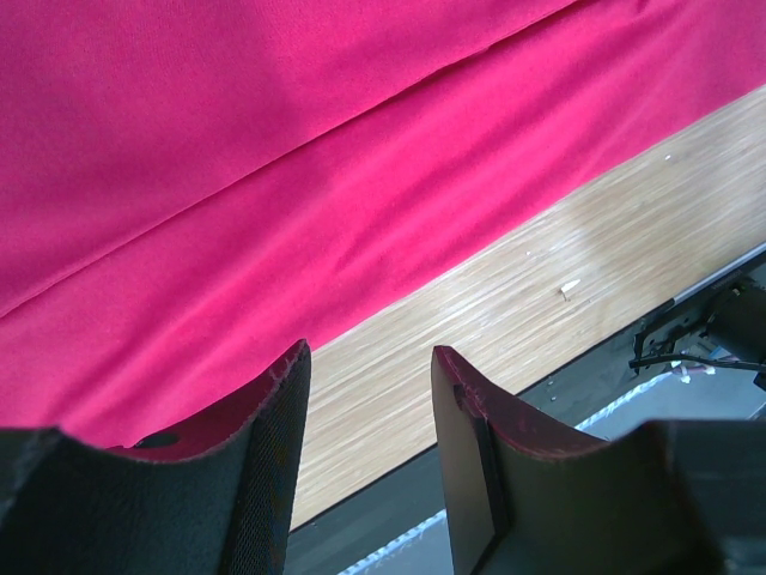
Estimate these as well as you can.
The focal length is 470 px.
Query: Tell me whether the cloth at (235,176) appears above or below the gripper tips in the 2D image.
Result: Above.
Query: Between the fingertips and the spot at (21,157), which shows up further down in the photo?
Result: The fingertips.
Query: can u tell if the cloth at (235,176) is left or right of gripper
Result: Left.
